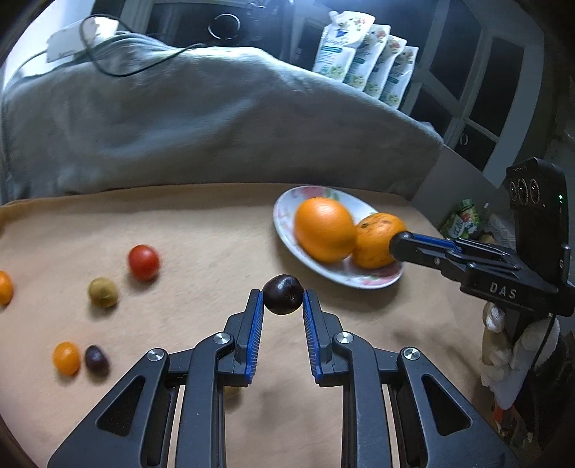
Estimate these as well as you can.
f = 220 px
**Question:** If the picture were rotated 270 degrees clockwise, would the red tomato at <142, 259> appear below or above the smooth bright orange at <324, 229>?
a: above b: below
**Answer:** b: below

**Question:** If a sideways scanning beam hits the smooth bright orange at <324, 229> after the red tomato at <142, 259>, is it travelling toward the right or left?
a: right b: left
**Answer:** a: right

**Question:** Which would you need a smaller bag to carry, the smooth bright orange at <324, 229> or the red tomato at <142, 259>?
a: the smooth bright orange b: the red tomato
**Answer:** b: the red tomato

